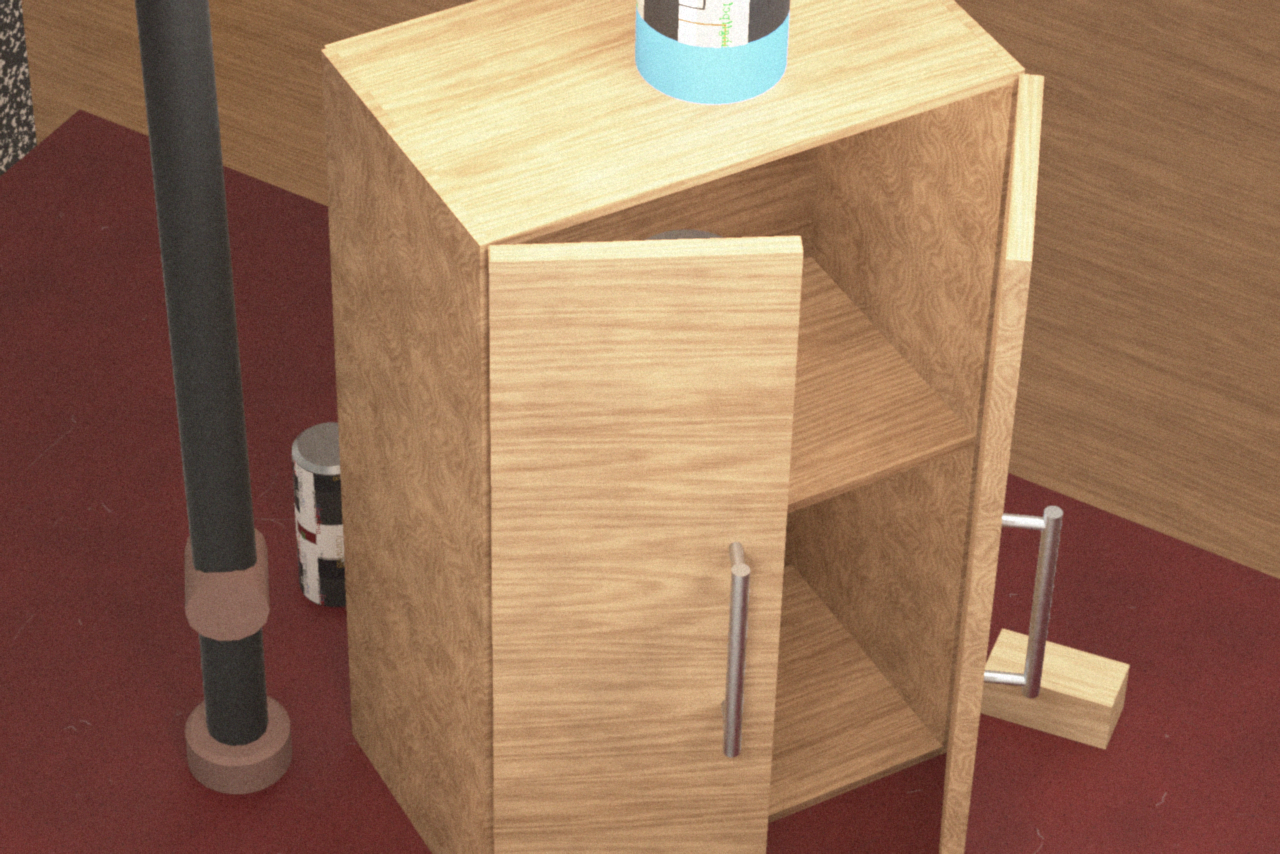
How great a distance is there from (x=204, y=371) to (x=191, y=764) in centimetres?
35.1

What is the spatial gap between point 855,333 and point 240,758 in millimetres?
494

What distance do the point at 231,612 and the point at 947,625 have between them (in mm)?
470

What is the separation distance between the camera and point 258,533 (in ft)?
7.931

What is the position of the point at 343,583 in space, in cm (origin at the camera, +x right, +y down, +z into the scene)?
(-20.7, 10.9, 260.8)

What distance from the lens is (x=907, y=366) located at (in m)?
2.391

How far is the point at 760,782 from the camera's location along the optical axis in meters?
2.309

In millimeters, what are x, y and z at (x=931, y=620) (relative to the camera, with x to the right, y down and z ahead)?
(194, 128, 2483)

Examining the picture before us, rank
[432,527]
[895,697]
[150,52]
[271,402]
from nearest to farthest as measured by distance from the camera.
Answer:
[150,52] < [432,527] < [895,697] < [271,402]

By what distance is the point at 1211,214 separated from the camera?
4277 millimetres

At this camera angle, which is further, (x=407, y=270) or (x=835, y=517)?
(x=835, y=517)

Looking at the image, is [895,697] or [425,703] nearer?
[425,703]

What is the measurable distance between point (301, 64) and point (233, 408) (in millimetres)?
2213

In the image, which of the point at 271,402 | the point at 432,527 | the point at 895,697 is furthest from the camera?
the point at 271,402

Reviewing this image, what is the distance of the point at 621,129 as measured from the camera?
2.108 metres

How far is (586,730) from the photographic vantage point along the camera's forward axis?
2.267 m

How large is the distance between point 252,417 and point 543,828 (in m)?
0.570

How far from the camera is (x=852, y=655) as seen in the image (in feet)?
8.505

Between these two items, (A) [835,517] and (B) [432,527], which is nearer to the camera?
(B) [432,527]

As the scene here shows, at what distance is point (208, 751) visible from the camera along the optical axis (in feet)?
8.118

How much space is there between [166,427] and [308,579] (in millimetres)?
221

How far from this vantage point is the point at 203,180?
85.35 inches

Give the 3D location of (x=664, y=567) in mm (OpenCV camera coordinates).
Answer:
(14, 82, 2180)
